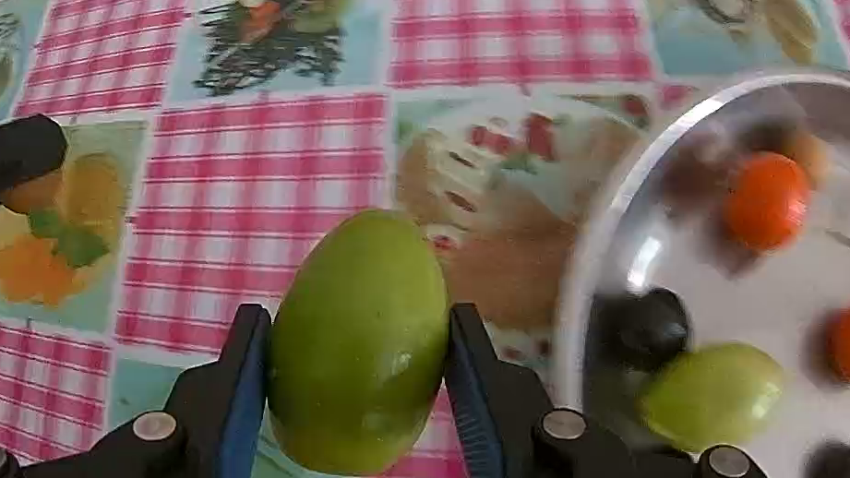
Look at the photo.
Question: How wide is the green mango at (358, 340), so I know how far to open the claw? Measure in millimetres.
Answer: around 35 millimetres

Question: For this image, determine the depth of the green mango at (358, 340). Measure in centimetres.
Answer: around 10.2 centimetres

